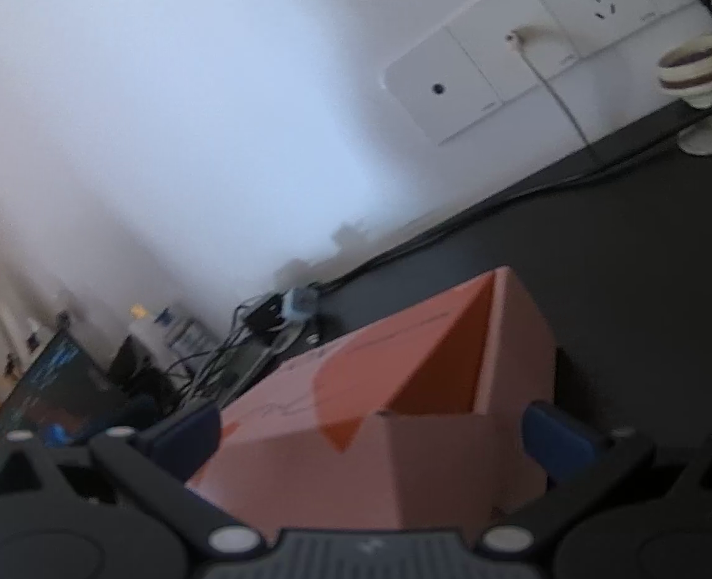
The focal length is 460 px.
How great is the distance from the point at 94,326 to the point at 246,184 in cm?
71.2

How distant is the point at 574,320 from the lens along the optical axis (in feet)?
0.772

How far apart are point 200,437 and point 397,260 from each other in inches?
15.29

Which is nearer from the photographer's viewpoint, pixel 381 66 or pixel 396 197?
pixel 381 66

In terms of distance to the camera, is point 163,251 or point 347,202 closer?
point 347,202

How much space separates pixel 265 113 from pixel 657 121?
399mm

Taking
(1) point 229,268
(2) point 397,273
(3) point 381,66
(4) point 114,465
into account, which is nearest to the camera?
(4) point 114,465

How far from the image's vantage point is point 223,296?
28.77 inches

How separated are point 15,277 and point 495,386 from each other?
1381mm

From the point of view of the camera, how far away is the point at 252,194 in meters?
0.573

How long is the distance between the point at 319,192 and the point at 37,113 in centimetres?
55.5

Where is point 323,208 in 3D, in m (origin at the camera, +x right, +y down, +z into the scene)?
(-0.039, -0.096, 0.548)

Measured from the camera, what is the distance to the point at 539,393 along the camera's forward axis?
0.186m

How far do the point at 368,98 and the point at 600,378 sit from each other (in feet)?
1.147

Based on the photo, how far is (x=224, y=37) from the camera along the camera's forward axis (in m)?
0.440

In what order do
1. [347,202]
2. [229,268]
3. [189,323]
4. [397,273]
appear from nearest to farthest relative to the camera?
1. [397,273]
2. [347,202]
3. [229,268]
4. [189,323]

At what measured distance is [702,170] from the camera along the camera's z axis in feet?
0.746

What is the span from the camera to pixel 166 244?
70.1cm

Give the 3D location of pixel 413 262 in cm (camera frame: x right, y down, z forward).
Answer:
(5.6, -2.6, 45.1)

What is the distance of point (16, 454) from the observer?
0.067 metres

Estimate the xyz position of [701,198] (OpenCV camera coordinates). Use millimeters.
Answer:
(204, -54, 215)

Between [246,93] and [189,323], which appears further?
[189,323]

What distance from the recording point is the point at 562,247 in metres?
0.290
